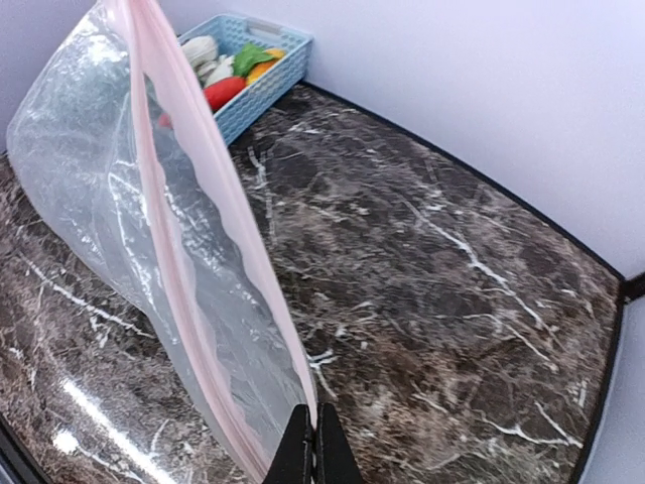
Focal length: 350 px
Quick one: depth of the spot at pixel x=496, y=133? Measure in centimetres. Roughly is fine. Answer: 46 centimetres
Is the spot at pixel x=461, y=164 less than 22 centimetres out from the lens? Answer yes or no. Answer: no
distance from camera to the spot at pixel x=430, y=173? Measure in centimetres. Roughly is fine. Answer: 50 centimetres
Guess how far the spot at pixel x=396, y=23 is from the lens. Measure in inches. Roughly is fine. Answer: 16 inches
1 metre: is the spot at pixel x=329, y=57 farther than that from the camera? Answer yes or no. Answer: no
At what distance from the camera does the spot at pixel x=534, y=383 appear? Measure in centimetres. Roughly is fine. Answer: 36 centimetres
